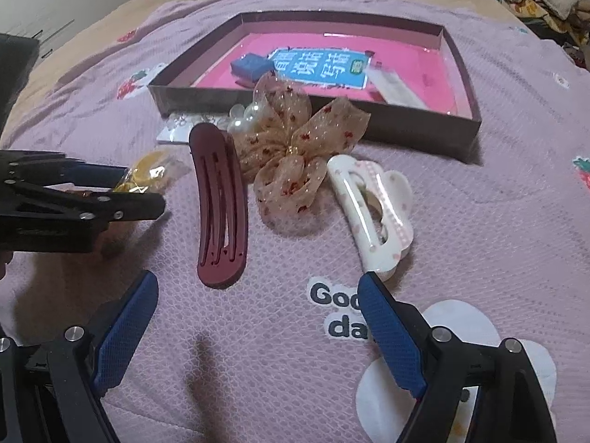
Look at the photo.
Out of the maroon hair clip and the small blue box, which one is the farther away?

the small blue box

Does the maroon hair clip surpass 2 centimetres in width? (yes/no)

yes

